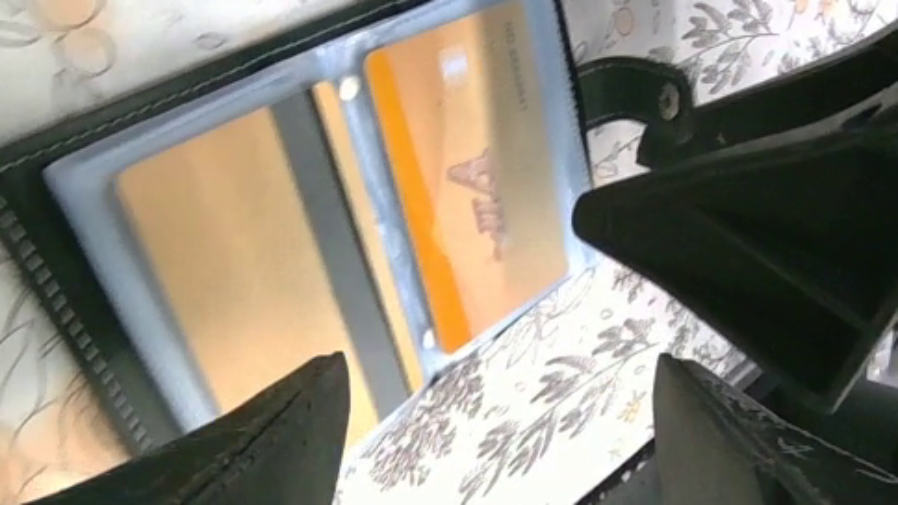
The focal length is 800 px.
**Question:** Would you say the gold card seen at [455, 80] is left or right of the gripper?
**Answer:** Left.

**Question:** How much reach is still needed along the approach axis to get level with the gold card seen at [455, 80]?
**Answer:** Roughly 8.9 cm.

